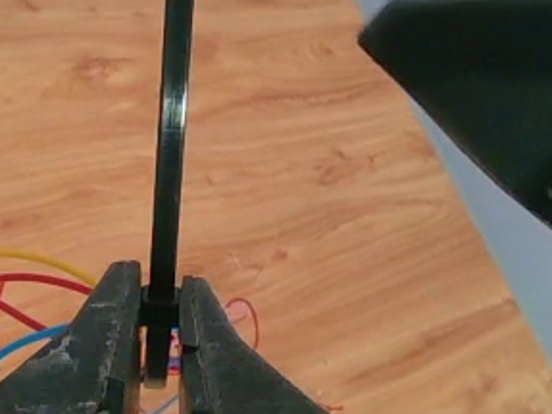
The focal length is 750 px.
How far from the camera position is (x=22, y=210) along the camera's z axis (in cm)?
48.5

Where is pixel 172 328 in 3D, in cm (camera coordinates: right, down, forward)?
(-1.9, 2.3, 13.9)

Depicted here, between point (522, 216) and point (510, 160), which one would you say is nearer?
point (510, 160)

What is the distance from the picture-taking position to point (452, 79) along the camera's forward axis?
0.18 m

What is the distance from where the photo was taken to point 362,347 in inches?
24.62

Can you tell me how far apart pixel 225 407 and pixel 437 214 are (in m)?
0.70

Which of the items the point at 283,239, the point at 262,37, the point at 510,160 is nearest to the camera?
the point at 510,160

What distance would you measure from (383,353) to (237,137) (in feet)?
0.70

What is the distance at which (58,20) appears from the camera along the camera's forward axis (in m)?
0.57

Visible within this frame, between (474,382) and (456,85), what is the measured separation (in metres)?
0.55

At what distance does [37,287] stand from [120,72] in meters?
0.20

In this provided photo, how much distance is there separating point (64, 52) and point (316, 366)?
1.013 feet

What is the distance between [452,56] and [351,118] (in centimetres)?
57.1

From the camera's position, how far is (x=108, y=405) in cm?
9.0

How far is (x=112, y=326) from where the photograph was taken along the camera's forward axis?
4.26 inches

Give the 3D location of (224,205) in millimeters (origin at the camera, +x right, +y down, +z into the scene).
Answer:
(-42, -2, 599)

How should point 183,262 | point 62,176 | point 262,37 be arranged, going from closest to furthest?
point 62,176 < point 183,262 < point 262,37

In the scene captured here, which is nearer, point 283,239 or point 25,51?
point 25,51

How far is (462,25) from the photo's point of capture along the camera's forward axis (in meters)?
0.18

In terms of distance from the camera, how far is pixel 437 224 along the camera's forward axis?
75.6cm

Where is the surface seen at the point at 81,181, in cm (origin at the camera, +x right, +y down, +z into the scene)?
(-13.9, -1.8, 52.4)

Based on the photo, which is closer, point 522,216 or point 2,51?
point 2,51

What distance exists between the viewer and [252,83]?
0.68 meters
